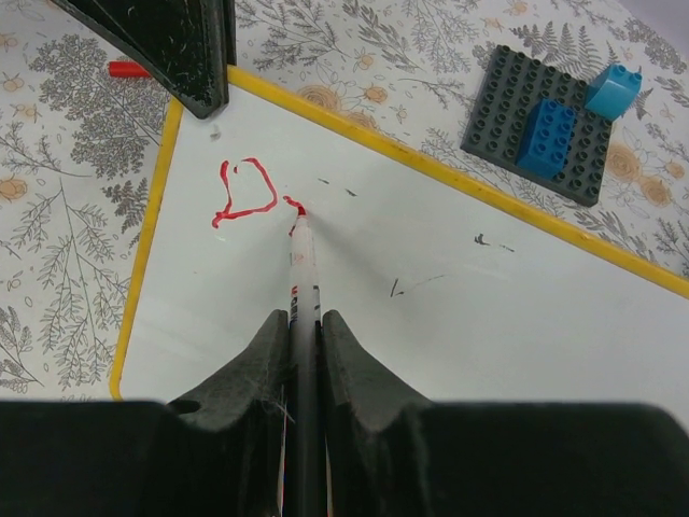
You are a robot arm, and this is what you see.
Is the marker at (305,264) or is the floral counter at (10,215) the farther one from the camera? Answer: floral counter
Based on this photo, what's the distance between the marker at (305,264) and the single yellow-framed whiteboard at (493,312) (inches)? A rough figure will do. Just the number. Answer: 3
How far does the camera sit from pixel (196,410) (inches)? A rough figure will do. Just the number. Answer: 3
